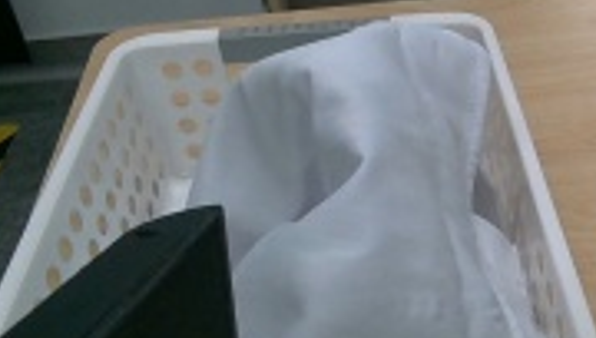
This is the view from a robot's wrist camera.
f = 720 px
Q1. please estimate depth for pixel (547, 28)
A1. 46.1 centimeters

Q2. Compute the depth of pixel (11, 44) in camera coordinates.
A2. 163.7 centimeters

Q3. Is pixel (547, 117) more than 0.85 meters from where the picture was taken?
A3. no

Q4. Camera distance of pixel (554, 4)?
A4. 48.6 centimeters

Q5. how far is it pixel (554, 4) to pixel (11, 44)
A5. 137.9 centimeters

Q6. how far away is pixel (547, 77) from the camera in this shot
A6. 41.8 centimeters

